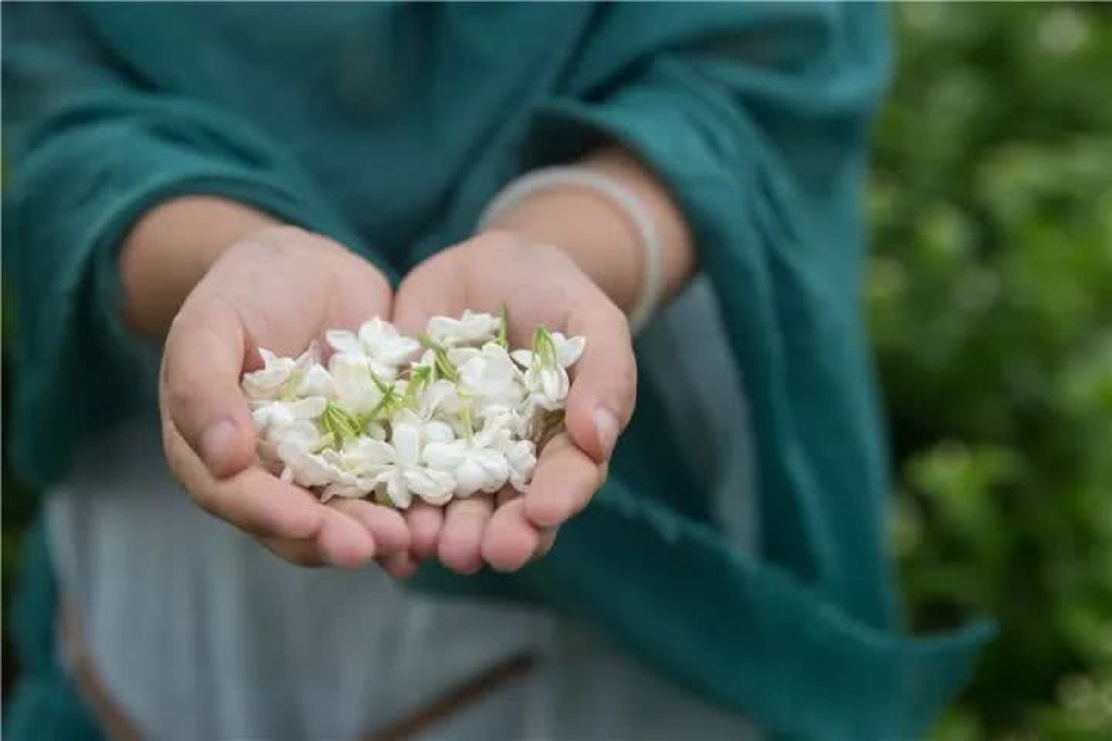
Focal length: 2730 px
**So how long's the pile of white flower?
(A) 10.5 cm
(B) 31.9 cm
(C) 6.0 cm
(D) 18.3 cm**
(A)

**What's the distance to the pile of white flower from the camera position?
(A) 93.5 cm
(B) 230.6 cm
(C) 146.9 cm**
(A)

